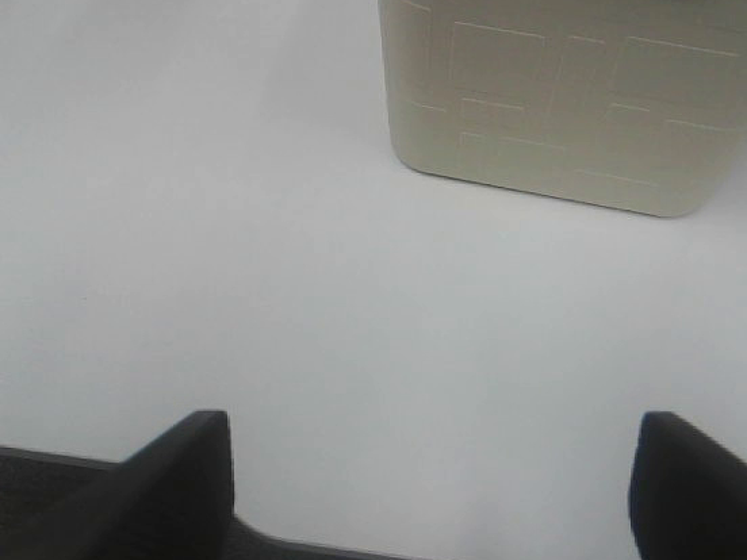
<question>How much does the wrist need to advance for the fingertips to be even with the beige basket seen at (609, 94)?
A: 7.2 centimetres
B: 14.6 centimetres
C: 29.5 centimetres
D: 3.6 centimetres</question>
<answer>C</answer>
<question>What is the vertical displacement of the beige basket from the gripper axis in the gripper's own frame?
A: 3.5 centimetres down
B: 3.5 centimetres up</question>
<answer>B</answer>
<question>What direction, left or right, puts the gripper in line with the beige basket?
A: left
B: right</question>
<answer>B</answer>
